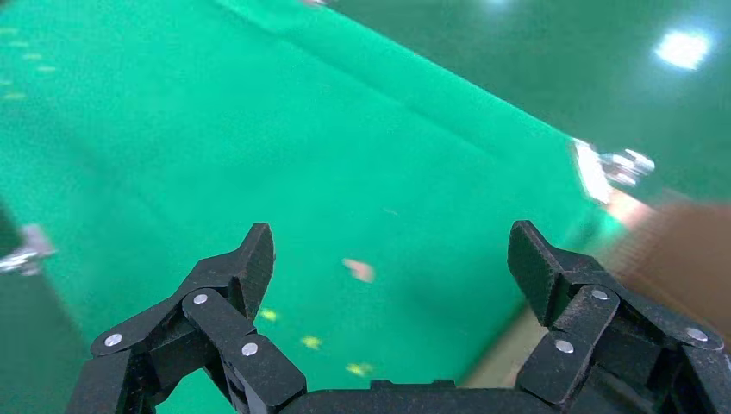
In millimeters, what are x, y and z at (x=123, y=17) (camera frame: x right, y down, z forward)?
(-462, -366, 704)

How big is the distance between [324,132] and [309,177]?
6.5cm

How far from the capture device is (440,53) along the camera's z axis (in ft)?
1.597

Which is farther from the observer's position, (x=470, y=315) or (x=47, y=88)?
(x=47, y=88)

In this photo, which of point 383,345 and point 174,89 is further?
point 174,89

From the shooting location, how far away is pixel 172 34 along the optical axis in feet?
2.121

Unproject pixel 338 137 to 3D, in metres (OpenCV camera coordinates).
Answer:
(-0.038, -0.095, 0.487)

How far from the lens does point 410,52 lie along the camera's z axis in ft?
1.621

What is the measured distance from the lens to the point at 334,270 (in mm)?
446

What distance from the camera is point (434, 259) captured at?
1.382ft

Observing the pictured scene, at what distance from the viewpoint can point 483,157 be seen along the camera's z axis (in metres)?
0.433

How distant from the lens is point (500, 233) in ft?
1.344

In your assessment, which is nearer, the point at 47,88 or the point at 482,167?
the point at 482,167

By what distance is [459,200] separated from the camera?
429 millimetres

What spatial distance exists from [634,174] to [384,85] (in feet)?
0.998

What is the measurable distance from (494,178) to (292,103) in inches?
11.39

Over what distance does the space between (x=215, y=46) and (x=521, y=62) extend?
46.7 cm

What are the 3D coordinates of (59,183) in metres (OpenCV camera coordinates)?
(-0.517, -0.047, 0.625)

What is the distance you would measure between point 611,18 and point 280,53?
43.3 cm

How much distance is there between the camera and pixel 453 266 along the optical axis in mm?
414

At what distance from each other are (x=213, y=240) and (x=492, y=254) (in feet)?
1.161
